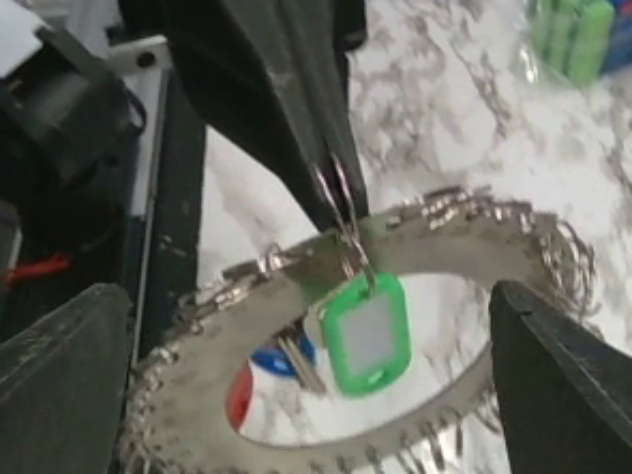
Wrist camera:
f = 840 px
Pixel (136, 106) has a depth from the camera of 61.3 cm.
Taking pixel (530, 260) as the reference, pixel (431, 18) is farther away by 52.3 cm.
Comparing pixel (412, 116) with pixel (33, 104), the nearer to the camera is pixel (33, 104).
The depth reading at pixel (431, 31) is 71.3 cm.
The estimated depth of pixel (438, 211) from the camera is 20.0 cm.
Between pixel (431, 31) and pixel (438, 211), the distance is 54.5 cm.
